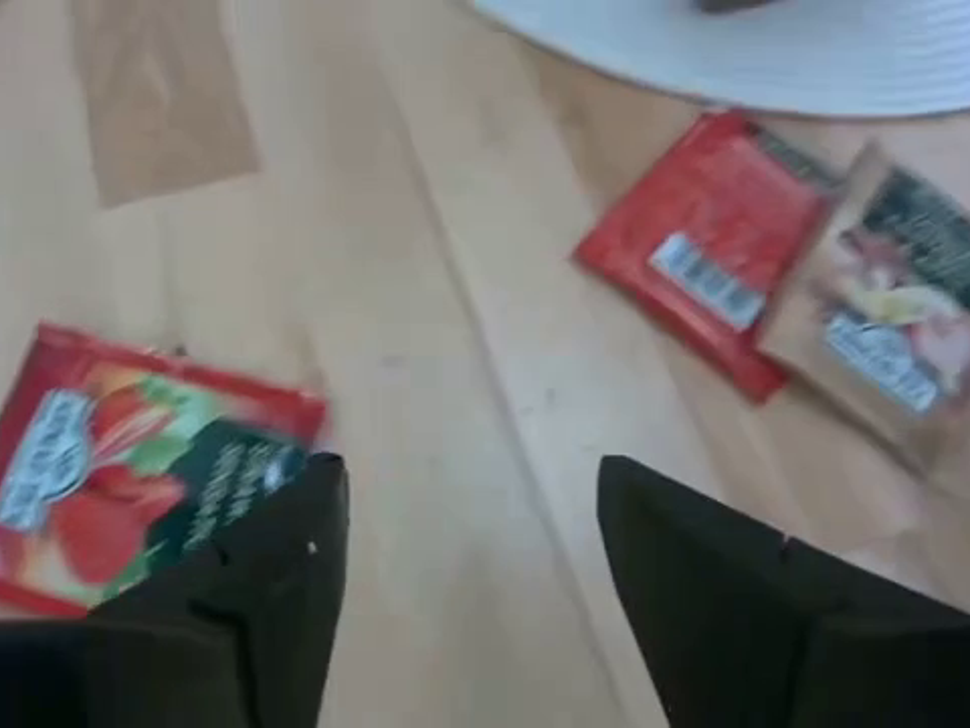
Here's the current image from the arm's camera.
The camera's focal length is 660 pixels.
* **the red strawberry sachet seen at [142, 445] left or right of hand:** left
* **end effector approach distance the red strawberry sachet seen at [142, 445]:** 0.045 metres
